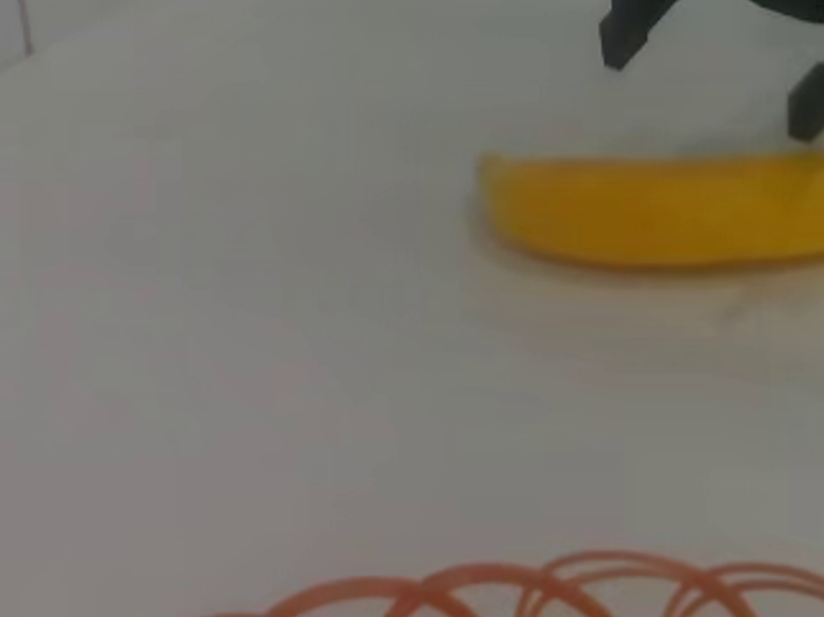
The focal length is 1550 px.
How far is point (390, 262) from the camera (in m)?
0.57
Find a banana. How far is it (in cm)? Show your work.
Position in the image: (745, 198)
Edges: (747, 155), (752, 265)
Apparent size = √((752 − 747)² + (265 − 155)²) = 110 px
Real size ≈ 3.8 cm
Depth = focal length × real size ÷ apparent size = 1550 × 3.8 ÷ 110 = 53.5 cm
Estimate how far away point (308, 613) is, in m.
0.39
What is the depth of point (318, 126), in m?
0.70
